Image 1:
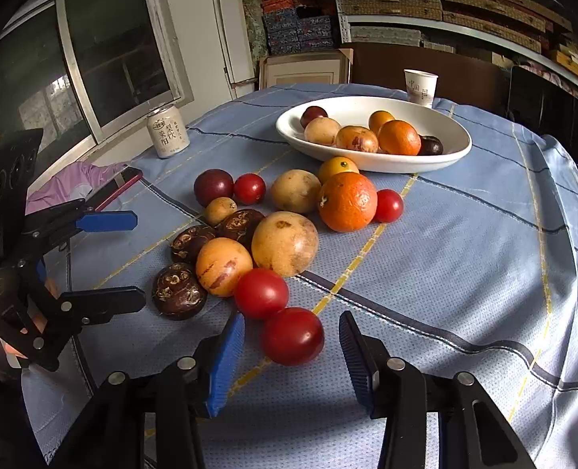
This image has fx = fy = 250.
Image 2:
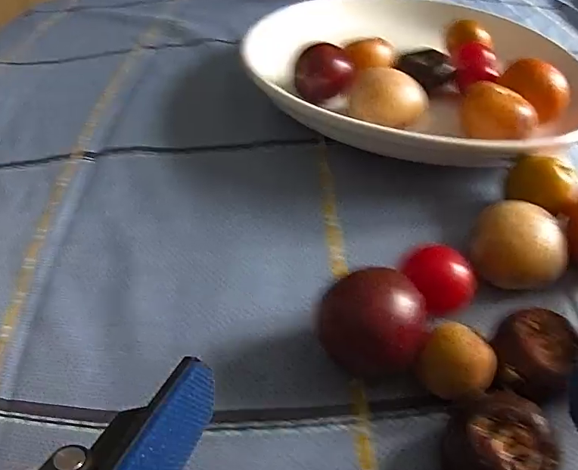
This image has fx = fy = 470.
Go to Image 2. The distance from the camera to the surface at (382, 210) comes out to 0.232 m.
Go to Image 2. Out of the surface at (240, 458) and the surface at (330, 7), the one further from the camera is the surface at (330, 7).
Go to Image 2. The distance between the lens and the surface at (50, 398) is 0.165 m.
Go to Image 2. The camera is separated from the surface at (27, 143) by 0.291 m.
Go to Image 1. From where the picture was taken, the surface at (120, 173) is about 0.388 m away.
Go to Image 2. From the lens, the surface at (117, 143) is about 0.283 m away.
